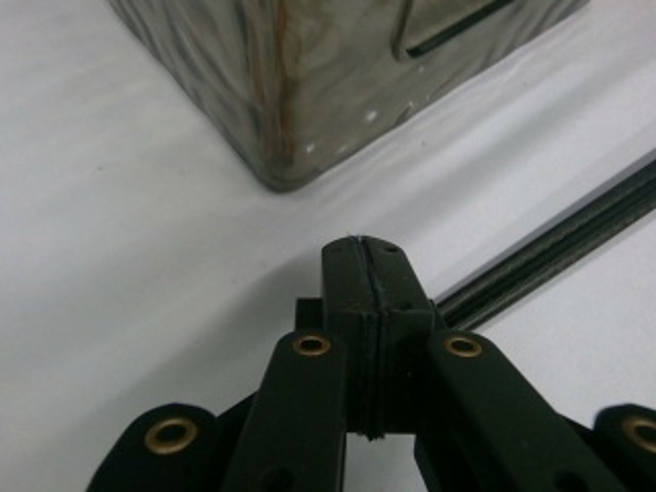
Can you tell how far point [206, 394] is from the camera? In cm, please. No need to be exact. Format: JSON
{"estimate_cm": 11}

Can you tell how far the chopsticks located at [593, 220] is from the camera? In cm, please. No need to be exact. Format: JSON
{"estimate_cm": 13}

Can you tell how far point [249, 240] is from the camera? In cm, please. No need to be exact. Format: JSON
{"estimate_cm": 12}

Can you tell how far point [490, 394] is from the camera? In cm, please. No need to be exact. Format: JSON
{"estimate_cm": 6}

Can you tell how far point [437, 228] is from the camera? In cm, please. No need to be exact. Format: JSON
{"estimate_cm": 13}

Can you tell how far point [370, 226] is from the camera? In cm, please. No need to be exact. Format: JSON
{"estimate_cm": 13}

